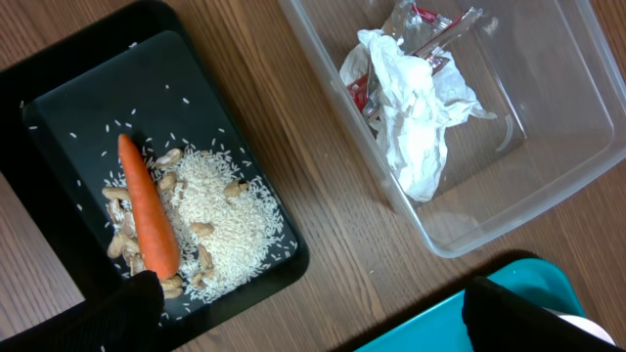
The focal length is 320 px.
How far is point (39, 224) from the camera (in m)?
0.265
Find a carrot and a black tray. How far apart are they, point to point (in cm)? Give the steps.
Carrot: pixel (155, 233), depth ≈ 28.1 cm
Black tray: pixel (74, 88), depth ≈ 29.1 cm
Difference across the image ≈ 15.4 cm
Depth difference = 29.1 - 28.1 = 1.0 cm
Distance = √(difference across the image² + depth difference²) = √(15.4² + 1.0²) = 15.4 cm
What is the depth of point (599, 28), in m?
0.232
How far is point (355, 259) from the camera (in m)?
0.323
